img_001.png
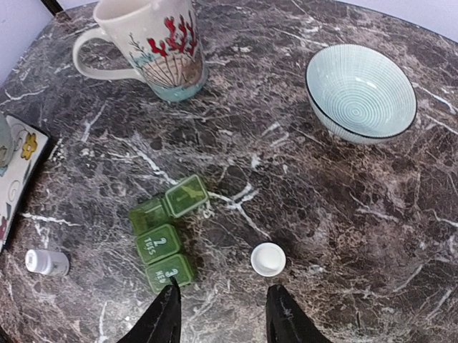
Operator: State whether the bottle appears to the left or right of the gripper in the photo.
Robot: left
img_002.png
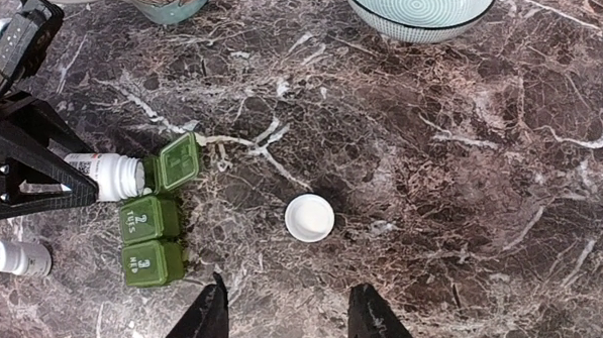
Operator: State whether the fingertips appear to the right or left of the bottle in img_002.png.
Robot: right
